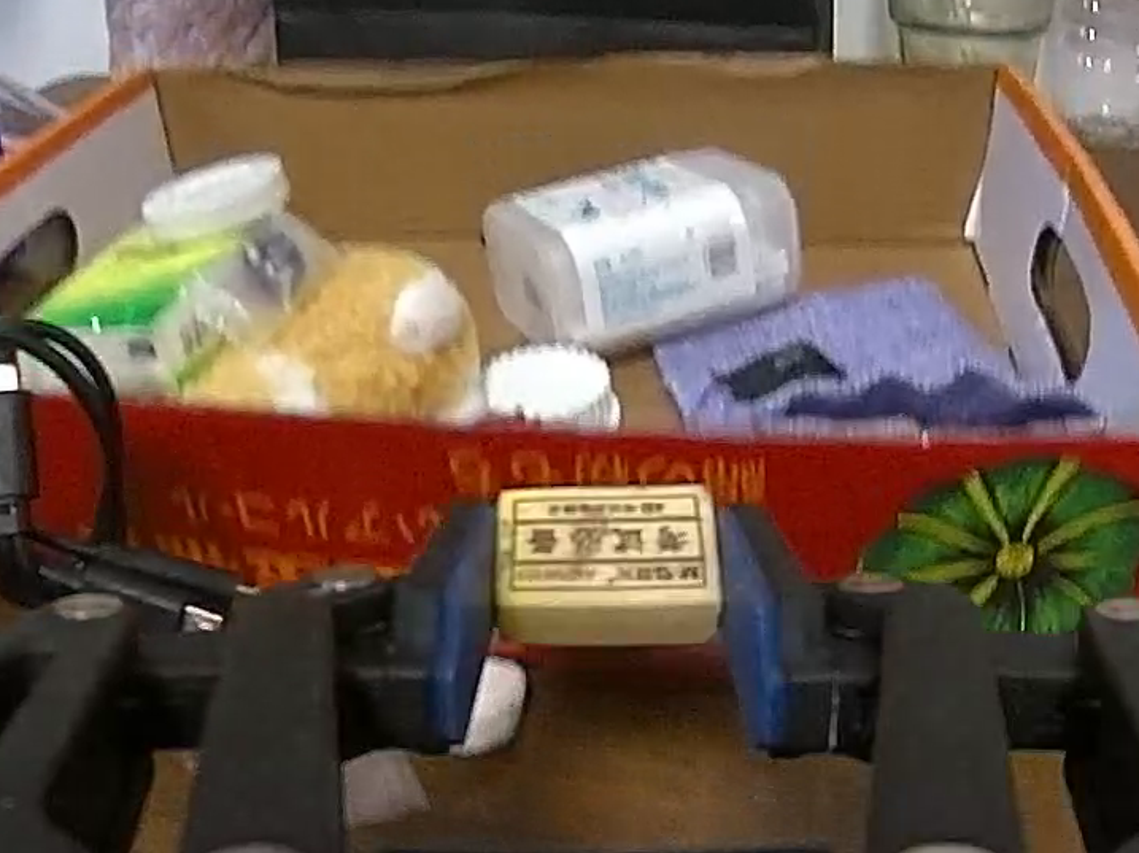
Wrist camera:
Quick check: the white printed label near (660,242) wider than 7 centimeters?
No
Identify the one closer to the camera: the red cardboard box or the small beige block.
The small beige block, it seems.
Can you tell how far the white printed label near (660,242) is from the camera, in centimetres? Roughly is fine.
34 centimeters, roughly.
